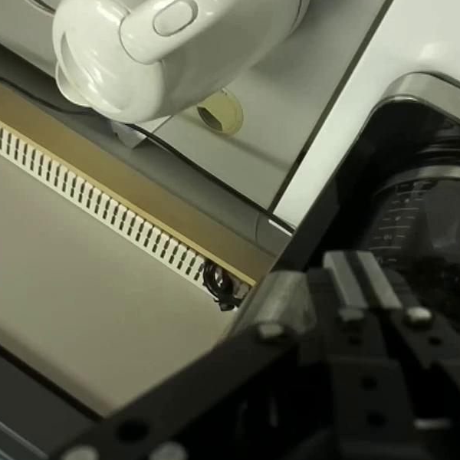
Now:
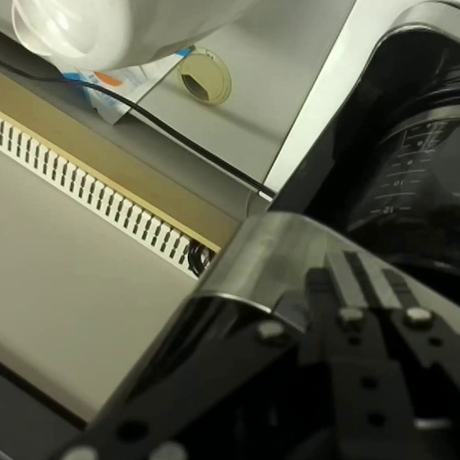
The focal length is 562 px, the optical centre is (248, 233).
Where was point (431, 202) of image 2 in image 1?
[414, 253]
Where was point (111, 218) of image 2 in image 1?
[132, 237]
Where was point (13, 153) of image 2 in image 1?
[41, 177]
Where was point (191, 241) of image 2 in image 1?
[206, 260]
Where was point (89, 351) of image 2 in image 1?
[114, 362]
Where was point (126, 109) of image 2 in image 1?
[144, 136]
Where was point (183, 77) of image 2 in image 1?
[199, 109]
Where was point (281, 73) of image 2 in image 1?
[289, 109]
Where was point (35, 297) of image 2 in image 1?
[66, 312]
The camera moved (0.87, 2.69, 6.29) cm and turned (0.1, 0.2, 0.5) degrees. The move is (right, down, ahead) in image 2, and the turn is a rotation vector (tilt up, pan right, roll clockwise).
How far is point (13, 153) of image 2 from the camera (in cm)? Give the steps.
Match in image 1: (41, 177)
Lens distortion: small
Without the rotation = (41, 177) rotated by (-0.1, -0.2, -0.5) degrees = (38, 180)
Shift in y = 180 − 153 = 27 px
Pixels from centre = 180 − 233 = -53 px
Depth = (focal length × move down − pixels from centre × move ahead) ÷ shift = (562 × 2.69 − (-53) × 6.29) ÷ 27 = (1511.78 − (-333.37)) ÷ 27 = 1845.15 ÷ 27 = 68.3 cm
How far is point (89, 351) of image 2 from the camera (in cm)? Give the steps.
Match in image 1: (114, 362)
Lens distortion: small
Without the rotation = (114, 362) rotated by (-0.1, -0.2, -0.5) degrees = (113, 364)
Shift in x = 113 − 89 = 24 px
Pixels from centre = 113 − 248 = -135 px
Depth = (focal length × move right − pixels from centre × move ahead) ÷ shift = (562 × 0.87 − (-135) × 6.29) ÷ 24 = (488.94 − (-849.15)) ÷ 24 = 1338.09 ÷ 24 = 55.8 cm
